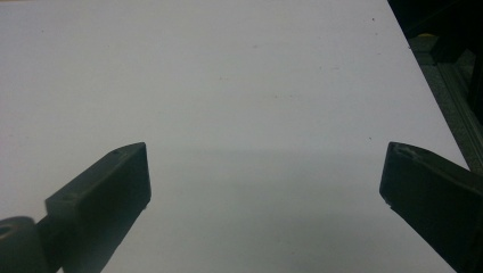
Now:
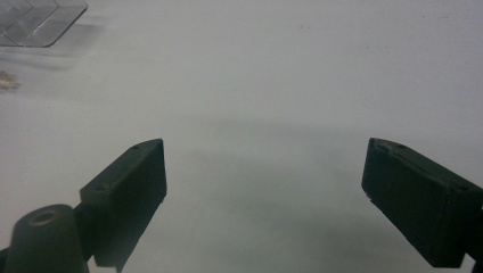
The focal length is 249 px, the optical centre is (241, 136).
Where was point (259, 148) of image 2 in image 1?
[179, 199]
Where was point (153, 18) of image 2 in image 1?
[84, 72]
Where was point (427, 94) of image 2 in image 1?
[323, 138]
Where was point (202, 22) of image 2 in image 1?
[132, 75]
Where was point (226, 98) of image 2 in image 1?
[151, 151]
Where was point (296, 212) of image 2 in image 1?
[211, 259]
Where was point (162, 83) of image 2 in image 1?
[90, 139]
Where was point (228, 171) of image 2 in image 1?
[150, 224]
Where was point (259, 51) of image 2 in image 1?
[183, 103]
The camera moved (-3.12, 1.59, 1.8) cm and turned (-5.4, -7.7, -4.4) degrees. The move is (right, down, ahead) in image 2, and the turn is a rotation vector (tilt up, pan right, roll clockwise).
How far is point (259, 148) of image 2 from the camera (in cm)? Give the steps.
Same point in image 1: (179, 199)
Lens distortion: small
Without the rotation = (179, 199) rotated by (5.4, 7.7, 4.4) degrees = (211, 170)
Parallax in x = 211 - 259 = -48 px
Pixels from centre = 211 - 241 = -30 px
Depth = (focal length * move right - pixels from centre * move ahead) / parallax = (249 * (-3.12) - (-30) * 1.8) / (-48) = (-776.88 - (-54)) / (-48) = -722.88 / (-48) = 15.1 cm
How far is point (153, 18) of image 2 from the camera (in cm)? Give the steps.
Same point in image 1: (84, 72)
Lens distortion: small
Without the rotation = (84, 72) rotated by (5.4, 7.7, 4.4) degrees = (129, 42)
Parallax in x = 129 - 153 = -24 px
Pixels from centre = 129 - 241 = -112 px
Depth = (focal length * move right - pixels from centre * move ahead) / parallax = (249 * (-3.12) - (-112) * 1.8) / (-24) = (-776.88 - (-201.6)) / (-24) = -575.28 / (-24) = 24.0 cm
